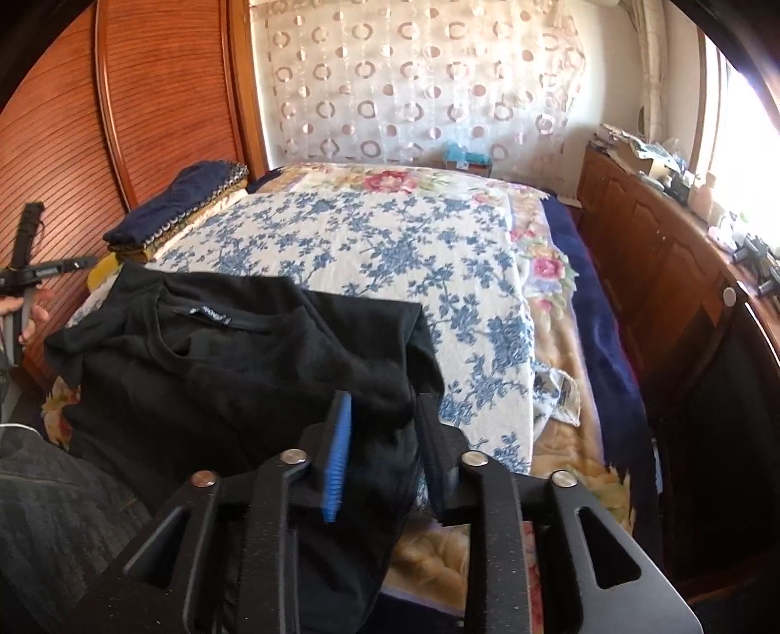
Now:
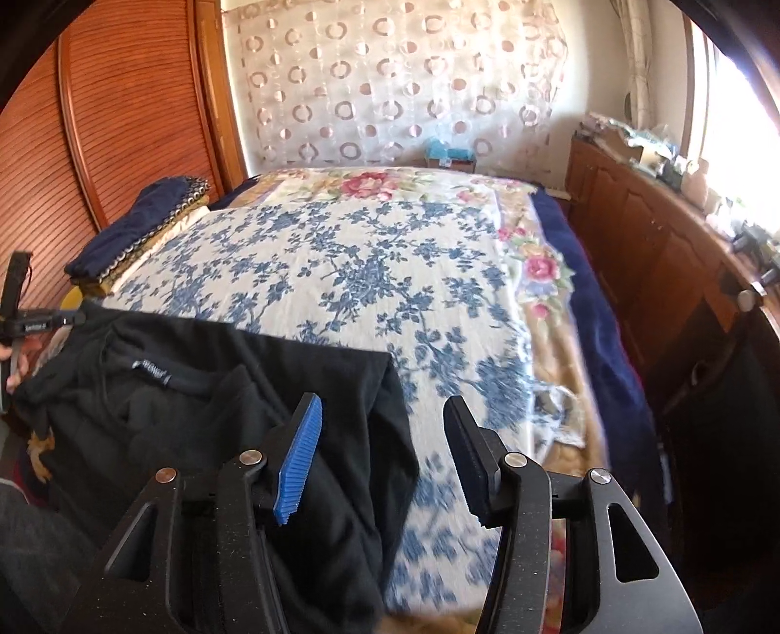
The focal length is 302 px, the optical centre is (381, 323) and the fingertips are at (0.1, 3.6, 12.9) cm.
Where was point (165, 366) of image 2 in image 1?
[224, 312]
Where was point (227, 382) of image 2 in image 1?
[286, 321]
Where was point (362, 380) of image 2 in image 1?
[401, 321]
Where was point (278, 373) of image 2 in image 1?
[330, 317]
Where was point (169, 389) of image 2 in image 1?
[229, 328]
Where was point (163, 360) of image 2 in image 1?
[221, 307]
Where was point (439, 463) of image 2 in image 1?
[458, 389]
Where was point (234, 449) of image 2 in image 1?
[293, 373]
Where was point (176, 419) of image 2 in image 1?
[237, 350]
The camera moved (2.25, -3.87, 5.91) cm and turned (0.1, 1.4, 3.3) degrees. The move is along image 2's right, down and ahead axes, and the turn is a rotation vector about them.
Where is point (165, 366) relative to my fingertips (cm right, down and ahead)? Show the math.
Match in image 1: (224, 312)
Lens distortion: too large to triangulate
Estimated depth ≈ 21.2 cm
Right of the camera ≈ -18.9 cm
Down from the camera ≈ 3.8 cm
Offset = (right, down, depth) − fingertips = (-18.9, 3.8, 21.2) − (0.1, 3.6, 12.9) = (-19.0, 0.2, 8.3) cm
If I closed now, would that point be between the fingertips? no
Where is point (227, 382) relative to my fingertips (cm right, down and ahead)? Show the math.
Match in image 1: (286, 321)
Lens distortion: too large to triangulate
Estimated depth ≈ 18.6 cm
Right of the camera ≈ -10.6 cm
Down from the camera ≈ 4.1 cm
Offset = (right, down, depth) − fingertips = (-10.6, 4.1, 18.6) − (0.1, 3.6, 12.9) = (-10.7, 0.5, 5.7) cm
If I closed now, would that point be between the fingertips? no
